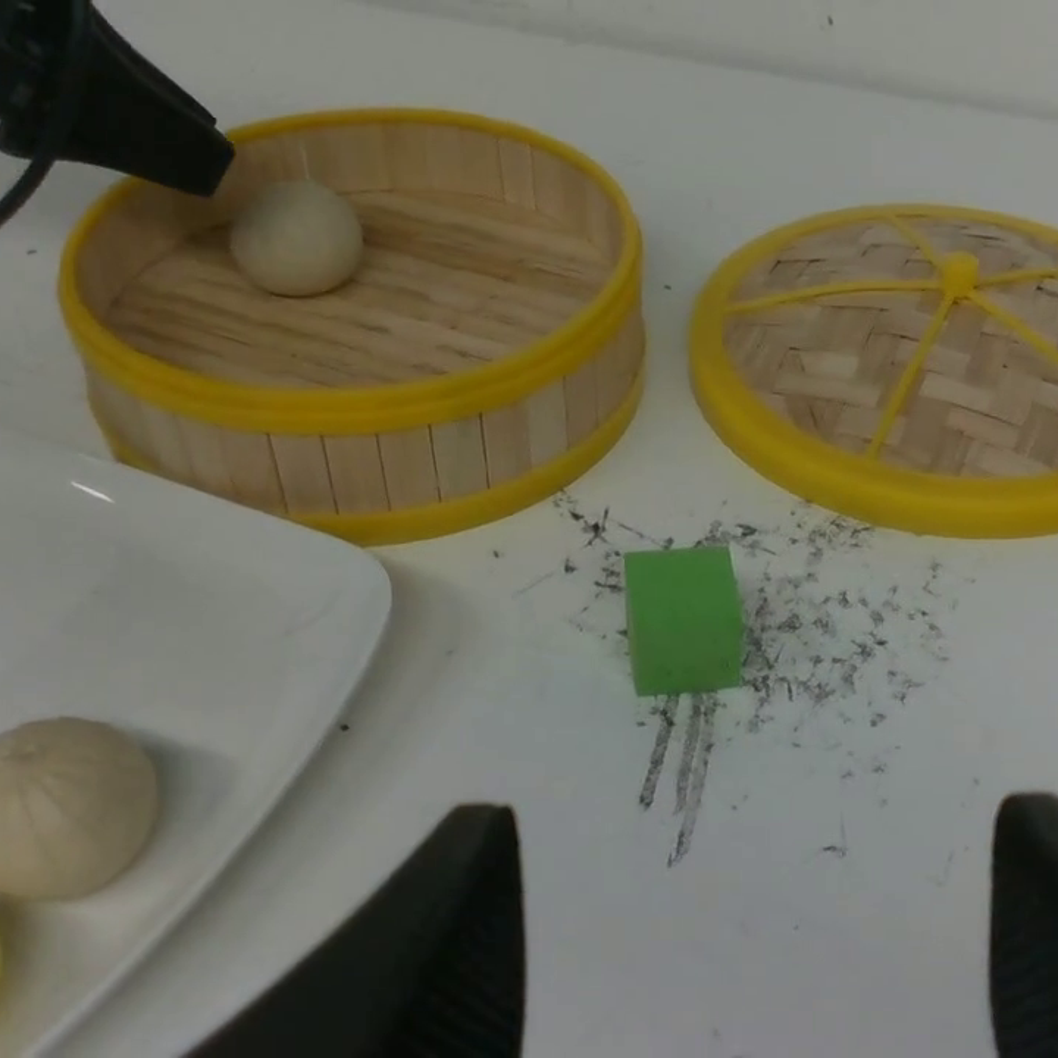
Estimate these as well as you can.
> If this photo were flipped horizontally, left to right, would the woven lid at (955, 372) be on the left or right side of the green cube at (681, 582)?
left
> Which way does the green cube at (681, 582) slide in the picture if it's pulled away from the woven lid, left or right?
left
